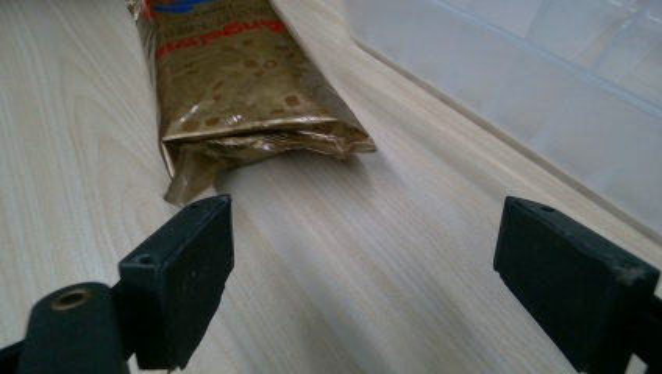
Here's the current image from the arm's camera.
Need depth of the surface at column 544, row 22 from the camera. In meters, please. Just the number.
0.20
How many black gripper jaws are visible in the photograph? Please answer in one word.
Two
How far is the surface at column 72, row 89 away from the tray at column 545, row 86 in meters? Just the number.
0.24
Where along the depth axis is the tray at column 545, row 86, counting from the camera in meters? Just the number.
0.12
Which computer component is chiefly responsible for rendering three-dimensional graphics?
The graphics processing unit
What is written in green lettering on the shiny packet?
The large lettering on the packet is red rather than green.
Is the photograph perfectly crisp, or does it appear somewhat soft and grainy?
The photograph appears somewhat soft and grainy.
